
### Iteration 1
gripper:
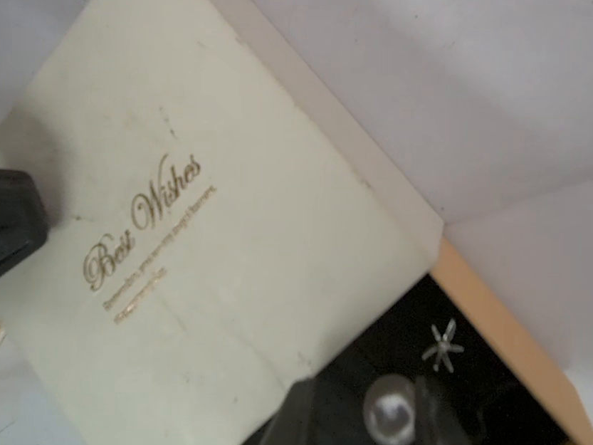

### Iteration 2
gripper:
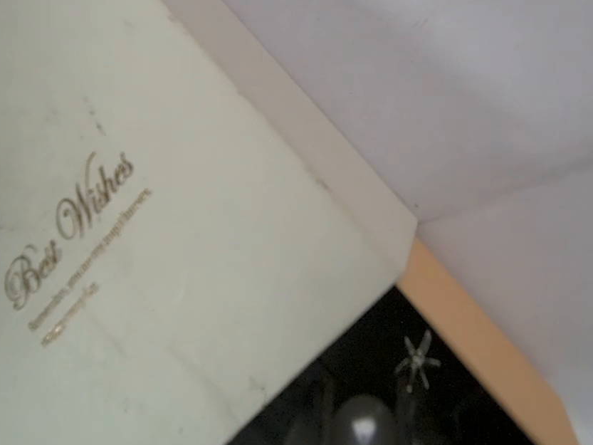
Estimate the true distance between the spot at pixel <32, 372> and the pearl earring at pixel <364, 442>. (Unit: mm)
68 millimeters
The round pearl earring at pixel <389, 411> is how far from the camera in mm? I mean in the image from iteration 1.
111 millimeters
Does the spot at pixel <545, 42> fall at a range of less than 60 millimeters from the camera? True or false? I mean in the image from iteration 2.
False
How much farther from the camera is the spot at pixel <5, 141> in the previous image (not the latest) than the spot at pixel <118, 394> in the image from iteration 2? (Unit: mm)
20 millimeters
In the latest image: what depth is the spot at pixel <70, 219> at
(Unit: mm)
100 millimeters
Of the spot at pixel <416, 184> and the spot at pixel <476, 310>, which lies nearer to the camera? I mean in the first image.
The spot at pixel <476, 310>
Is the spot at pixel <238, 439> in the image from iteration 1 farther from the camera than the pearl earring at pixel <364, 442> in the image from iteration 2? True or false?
True
